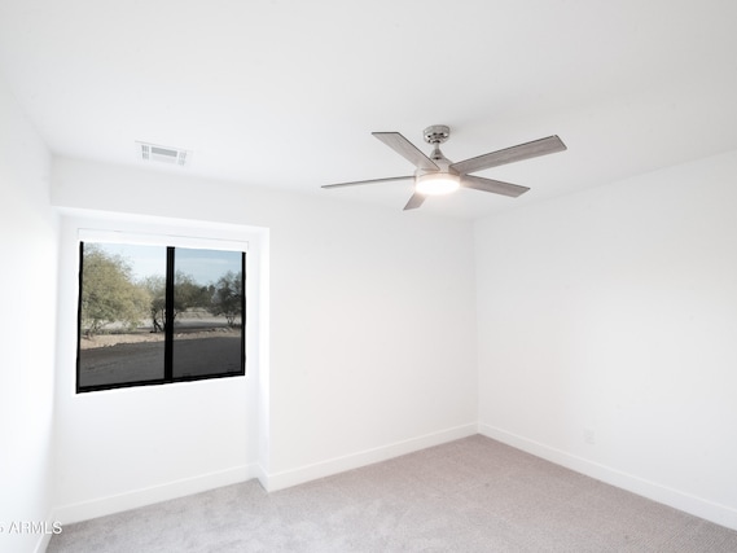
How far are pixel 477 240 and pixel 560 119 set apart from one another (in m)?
2.57

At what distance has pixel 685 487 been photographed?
2807 mm

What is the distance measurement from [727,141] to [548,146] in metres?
1.67

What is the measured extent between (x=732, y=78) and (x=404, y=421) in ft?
11.8

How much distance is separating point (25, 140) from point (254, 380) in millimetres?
2353

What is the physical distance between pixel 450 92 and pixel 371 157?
2.89ft

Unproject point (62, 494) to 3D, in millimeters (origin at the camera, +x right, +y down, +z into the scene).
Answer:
(-2130, 1521, 2852)

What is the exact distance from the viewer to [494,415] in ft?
14.4

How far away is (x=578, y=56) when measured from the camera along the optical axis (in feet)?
5.28

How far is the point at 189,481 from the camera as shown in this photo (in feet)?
10.7

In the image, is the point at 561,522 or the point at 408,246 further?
the point at 408,246

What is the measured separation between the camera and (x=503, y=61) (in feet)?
5.43

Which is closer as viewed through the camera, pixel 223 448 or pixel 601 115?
pixel 601 115

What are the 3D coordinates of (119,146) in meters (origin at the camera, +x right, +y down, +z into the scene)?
(-1.57, -0.82, 2.58)

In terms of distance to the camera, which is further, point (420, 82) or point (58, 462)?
point (58, 462)

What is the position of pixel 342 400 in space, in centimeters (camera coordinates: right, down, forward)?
(-24, 117, 373)

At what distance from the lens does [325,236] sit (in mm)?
3729

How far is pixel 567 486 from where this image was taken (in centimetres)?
321

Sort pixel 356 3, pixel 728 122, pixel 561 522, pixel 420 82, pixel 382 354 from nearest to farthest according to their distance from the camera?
1. pixel 356 3
2. pixel 420 82
3. pixel 728 122
4. pixel 561 522
5. pixel 382 354

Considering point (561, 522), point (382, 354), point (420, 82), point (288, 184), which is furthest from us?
point (382, 354)

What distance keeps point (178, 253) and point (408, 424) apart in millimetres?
2764

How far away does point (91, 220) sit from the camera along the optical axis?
3043 mm

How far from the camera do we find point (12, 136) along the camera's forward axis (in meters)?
1.92
